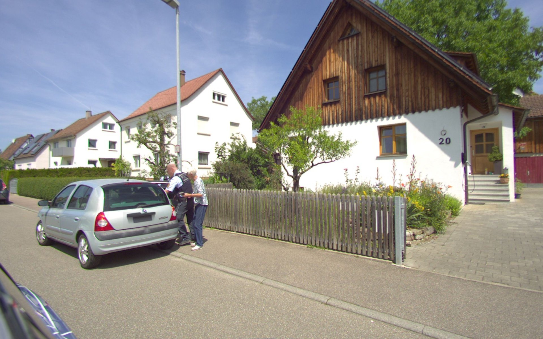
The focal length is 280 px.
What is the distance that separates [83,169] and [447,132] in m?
35.2

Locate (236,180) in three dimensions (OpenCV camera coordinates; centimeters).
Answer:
(-167, 62, 1514)

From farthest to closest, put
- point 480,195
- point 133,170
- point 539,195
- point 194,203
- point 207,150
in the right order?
point 133,170 → point 207,150 → point 539,195 → point 480,195 → point 194,203

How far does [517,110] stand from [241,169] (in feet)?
40.7

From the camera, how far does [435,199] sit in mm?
6547

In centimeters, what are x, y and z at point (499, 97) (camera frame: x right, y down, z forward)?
(798, -238, 972)

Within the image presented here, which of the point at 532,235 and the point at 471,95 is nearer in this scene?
the point at 532,235

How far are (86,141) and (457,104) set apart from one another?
135 ft

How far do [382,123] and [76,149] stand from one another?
125ft

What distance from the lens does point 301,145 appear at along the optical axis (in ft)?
22.6

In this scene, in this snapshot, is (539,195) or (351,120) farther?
(539,195)

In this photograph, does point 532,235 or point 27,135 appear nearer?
point 532,235

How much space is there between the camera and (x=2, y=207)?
14.3 m

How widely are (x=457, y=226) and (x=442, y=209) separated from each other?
1158mm

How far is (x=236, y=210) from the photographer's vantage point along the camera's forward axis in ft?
26.5

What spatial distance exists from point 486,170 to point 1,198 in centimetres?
2464

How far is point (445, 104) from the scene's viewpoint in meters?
10.7

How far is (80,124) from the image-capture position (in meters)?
40.3

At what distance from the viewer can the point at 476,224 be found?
7202 millimetres

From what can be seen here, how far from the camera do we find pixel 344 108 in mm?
13224

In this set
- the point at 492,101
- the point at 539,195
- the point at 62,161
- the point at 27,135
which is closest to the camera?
the point at 492,101

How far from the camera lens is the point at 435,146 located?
35.8ft

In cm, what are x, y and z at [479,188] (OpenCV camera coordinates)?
(867, 79, 1154)
